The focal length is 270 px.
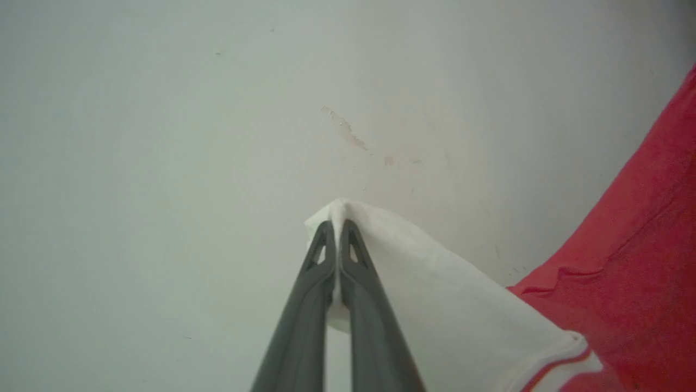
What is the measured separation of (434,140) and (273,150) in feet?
0.902

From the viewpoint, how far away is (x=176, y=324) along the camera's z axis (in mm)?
361

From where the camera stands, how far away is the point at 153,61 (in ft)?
1.218

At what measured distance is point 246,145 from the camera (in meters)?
0.398

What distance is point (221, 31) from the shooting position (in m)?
0.396

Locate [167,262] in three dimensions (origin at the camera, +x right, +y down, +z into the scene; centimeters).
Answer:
(-24.3, 10.2, 36.0)

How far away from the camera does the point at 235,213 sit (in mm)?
388

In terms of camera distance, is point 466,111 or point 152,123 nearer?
point 152,123

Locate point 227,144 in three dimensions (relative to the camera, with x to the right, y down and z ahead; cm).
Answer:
(-17.3, -6.4, 39.0)

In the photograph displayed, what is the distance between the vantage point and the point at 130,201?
353 millimetres

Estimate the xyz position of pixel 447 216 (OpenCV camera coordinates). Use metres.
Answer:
(0.179, 0.051, 0.474)

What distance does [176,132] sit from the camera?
1.221 feet

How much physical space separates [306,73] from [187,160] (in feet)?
0.720

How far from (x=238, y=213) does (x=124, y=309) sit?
190 mm

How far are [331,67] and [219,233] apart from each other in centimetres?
30.8

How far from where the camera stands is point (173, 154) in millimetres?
370

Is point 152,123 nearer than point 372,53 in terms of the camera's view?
Yes

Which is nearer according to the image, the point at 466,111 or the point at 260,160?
the point at 260,160

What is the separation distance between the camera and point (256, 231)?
0.395 meters

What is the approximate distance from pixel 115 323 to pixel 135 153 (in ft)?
0.745

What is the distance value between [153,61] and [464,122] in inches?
19.90
